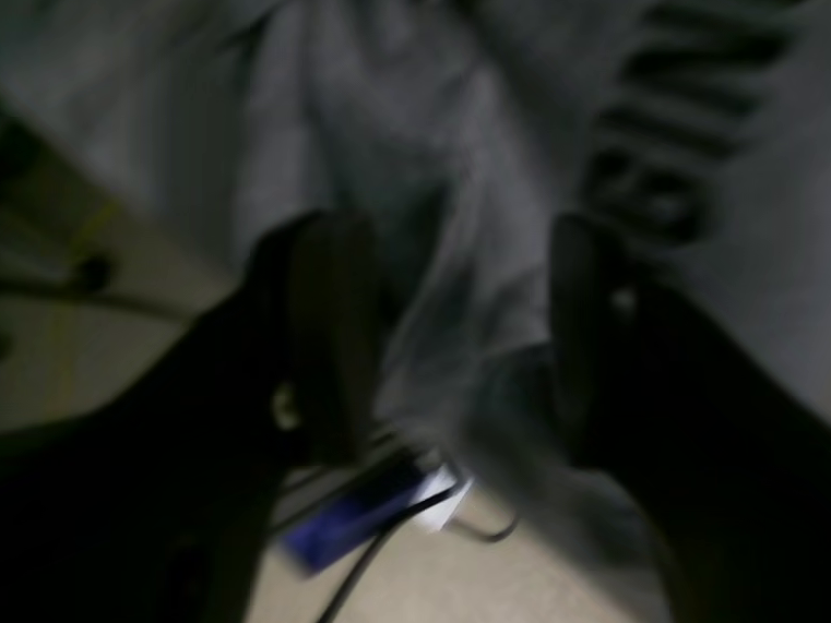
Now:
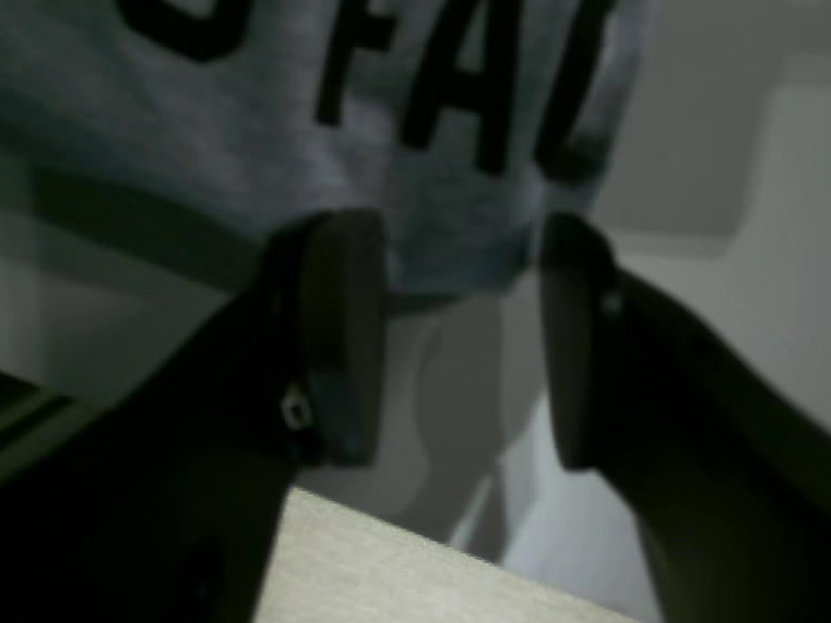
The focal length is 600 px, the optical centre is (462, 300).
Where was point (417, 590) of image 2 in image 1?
out of view
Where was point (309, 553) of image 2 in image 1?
out of view
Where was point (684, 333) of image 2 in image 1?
on the gripper
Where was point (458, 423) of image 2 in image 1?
hidden
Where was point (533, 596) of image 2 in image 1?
out of view
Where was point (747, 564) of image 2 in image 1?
on the gripper
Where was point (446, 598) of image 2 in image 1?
out of view
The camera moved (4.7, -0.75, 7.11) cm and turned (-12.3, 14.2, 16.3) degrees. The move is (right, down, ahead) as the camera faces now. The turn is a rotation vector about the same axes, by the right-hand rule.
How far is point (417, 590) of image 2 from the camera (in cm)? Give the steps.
Match in image 1: out of view, so can't triangulate
Depth ~ 105.8 cm
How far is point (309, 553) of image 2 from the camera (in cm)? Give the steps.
Match in image 1: out of view, so can't triangulate
Depth ~ 105.3 cm
